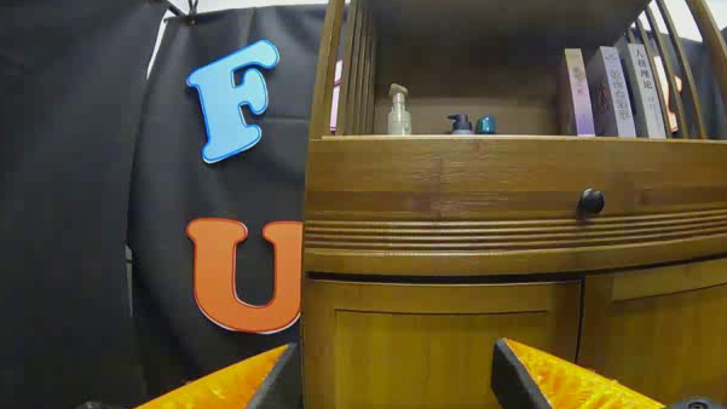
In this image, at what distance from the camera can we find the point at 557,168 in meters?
0.33

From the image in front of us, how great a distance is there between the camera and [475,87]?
0.77 m

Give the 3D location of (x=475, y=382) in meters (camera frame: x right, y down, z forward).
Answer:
(0.102, 0.197, 0.325)

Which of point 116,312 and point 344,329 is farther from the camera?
point 116,312

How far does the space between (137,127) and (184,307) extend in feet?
1.61

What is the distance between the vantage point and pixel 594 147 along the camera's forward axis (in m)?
0.33

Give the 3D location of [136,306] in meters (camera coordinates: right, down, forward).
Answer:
(-0.563, 0.291, 0.805)

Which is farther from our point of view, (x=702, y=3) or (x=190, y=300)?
(x=190, y=300)

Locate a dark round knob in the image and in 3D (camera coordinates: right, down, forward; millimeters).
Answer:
[590, 201], at (209, 0, 314)

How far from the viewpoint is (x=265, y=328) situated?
805 mm

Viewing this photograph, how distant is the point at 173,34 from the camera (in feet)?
3.04

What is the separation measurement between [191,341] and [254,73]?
765 mm

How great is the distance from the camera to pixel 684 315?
0.945 ft

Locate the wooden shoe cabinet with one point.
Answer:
(532, 220)

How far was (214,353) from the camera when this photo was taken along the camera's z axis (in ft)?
2.63

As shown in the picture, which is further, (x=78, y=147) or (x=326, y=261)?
(x=78, y=147)

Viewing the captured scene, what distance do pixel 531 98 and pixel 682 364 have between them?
0.66 meters

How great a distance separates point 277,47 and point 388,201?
78.8cm

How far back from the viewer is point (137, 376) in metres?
0.72

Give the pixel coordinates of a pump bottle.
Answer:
(398, 111)
